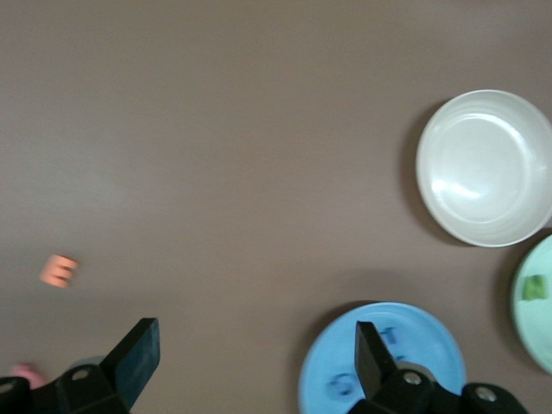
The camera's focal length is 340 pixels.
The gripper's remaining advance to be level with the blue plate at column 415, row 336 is 23.7 centimetres.
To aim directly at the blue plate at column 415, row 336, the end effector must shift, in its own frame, down.
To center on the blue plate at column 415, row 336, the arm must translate right.
